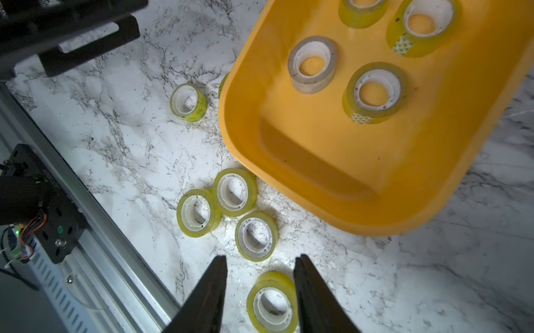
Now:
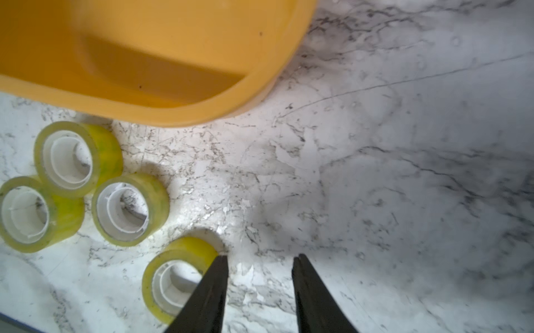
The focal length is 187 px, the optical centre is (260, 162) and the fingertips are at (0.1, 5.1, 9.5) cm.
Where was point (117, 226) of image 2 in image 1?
[245, 243]
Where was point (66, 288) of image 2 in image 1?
[190, 264]
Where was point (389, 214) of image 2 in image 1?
[448, 325]
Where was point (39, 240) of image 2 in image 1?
[197, 231]
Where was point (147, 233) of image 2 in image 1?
[264, 257]
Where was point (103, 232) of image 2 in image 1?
[237, 244]
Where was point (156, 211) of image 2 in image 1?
[273, 245]
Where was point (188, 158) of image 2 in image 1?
[300, 216]
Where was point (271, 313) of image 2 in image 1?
out of view
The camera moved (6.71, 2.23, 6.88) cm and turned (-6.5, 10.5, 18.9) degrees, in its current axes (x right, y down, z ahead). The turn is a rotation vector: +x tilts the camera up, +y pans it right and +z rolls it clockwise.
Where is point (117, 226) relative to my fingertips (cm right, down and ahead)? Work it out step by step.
Match in image 1: (245, 243)
Lens distortion: small
With the camera's turn undone = (245, 243) rotated by (6.5, -10.5, -18.9) degrees = (235, 226)
Shift in x = 235 - 117 = 118 px
Pixels from centre = 235 - 260 = -25 px
Depth = (focal length * move right - pixels from centre * move ahead) / shift = (187 * 6.71 - (-25) * 6.88) / 118 = (1254.77 - (-172)) / 118 = 1426.77 / 118 = 12.1 cm
Right of the camera ≈ -9.3 cm
Down from the camera ≈ 3.8 cm
From the fingertips = (right, down, depth) - fingertips = (-9.3, 3.8, 12.1) - (0.1, 5.1, 9.5) = (-9.4, -1.3, 2.6) cm
Between the fingers? no
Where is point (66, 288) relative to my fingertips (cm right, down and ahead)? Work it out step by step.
Match in image 1: (190, 264)
Lens distortion: small
With the camera's turn undone = (190, 264) rotated by (6.5, -10.5, -18.9) degrees = (189, 267)
Shift in x = 189 - 66 = 123 px
Pixels from centre = 189 - 260 = -71 px
Depth = (focal length * move right - pixels from centre * move ahead) / shift = (187 * 6.71 - (-71) * 6.88) / 123 = (1254.77 - (-488.48)) / 123 = 1743.25 / 123 = 14.2 cm
Right of the camera ≈ -14.8 cm
Down from the camera ≈ 9.0 cm
From the fingertips = (right, down, depth) - fingertips = (-14.8, 9.0, 14.2) - (0.1, 5.1, 9.5) = (-14.9, 3.9, 4.7) cm
Between the fingers? no
